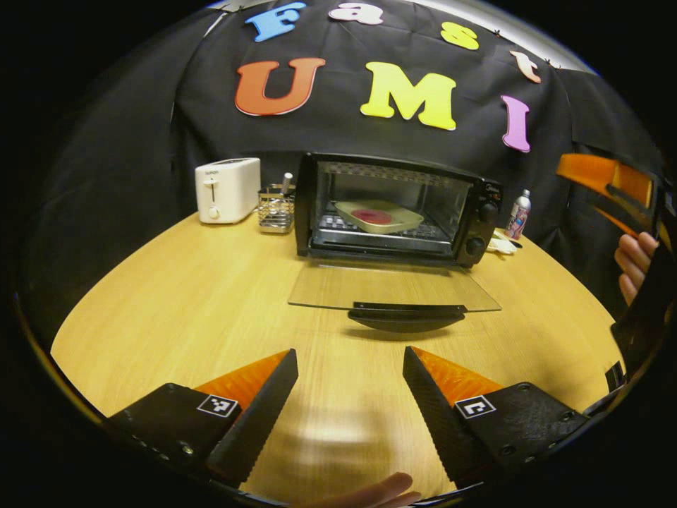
- What's the camera depth reading for the point at 468,300? [centimeters] Number only.
= 29.7
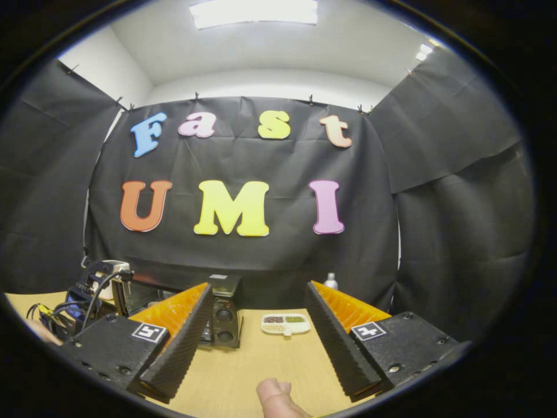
- What's the camera depth reading for the point at 213,236? [centimeters] Number only.
= 78.4
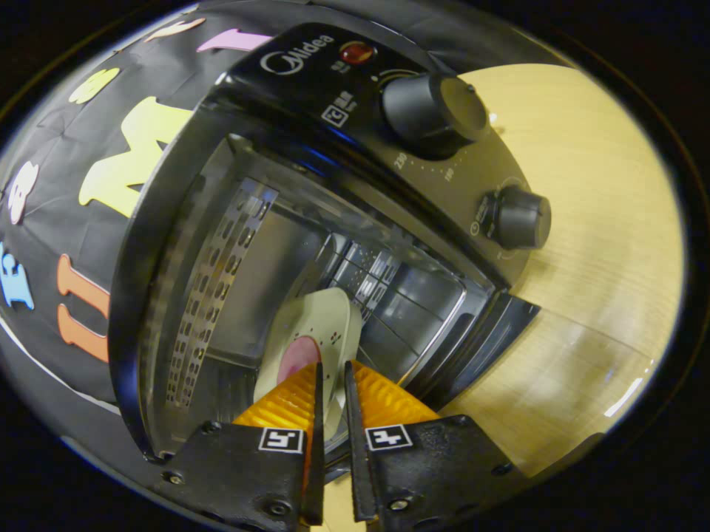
- What's the camera depth reading for the point at 448,284? [centimeters] Number only.
= 14.2
